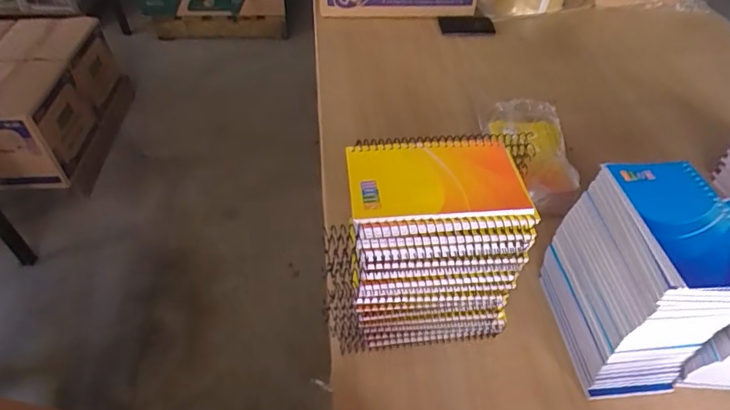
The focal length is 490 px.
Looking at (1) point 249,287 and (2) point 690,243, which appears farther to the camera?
(1) point 249,287

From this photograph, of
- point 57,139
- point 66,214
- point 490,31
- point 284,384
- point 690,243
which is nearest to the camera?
point 690,243

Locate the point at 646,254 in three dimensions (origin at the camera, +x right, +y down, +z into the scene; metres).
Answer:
(0.226, 0.040, 0.385)

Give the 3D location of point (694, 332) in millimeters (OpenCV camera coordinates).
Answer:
(275, 107, 401)

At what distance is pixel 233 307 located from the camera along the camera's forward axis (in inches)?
67.88

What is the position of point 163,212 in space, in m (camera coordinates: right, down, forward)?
(-0.805, 0.028, 1.988)

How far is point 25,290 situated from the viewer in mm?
1792

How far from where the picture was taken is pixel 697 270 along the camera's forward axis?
13.76 inches

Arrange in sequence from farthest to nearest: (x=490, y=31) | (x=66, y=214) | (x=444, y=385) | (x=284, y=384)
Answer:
(x=66, y=214), (x=284, y=384), (x=490, y=31), (x=444, y=385)

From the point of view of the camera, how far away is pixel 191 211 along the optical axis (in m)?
1.976

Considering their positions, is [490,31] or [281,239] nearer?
[490,31]

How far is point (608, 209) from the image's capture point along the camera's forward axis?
43.6cm

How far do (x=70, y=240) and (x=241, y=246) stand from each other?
679 millimetres

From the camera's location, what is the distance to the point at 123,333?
167.3 cm

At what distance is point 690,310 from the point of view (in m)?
0.367

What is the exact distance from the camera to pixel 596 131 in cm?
79.1

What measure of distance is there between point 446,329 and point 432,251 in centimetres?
12.9

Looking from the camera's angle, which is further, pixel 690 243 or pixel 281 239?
pixel 281 239

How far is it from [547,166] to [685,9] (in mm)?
809

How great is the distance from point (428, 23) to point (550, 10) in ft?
0.927

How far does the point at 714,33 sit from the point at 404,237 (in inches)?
40.30

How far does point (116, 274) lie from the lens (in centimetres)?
183.9

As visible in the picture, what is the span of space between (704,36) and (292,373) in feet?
4.537
